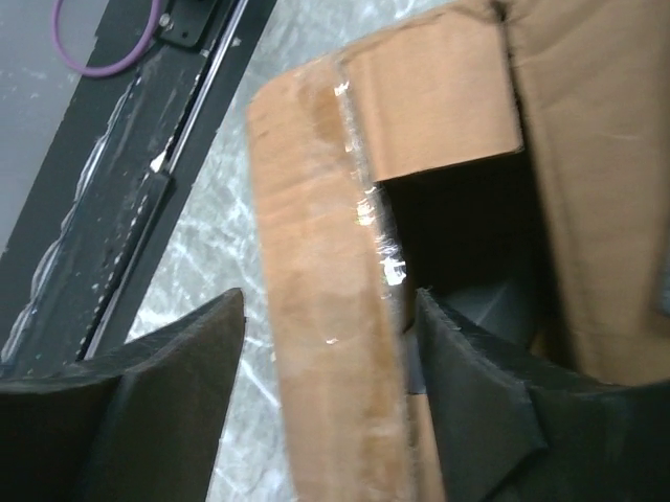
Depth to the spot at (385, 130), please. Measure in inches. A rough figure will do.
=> approx. 5 in
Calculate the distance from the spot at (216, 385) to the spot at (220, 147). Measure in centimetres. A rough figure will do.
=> approx. 31 cm
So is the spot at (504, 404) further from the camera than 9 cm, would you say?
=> no
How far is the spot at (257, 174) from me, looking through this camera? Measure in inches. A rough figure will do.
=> approx. 6 in
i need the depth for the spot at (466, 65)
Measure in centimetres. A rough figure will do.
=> approx. 12 cm
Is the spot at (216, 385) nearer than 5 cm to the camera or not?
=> no
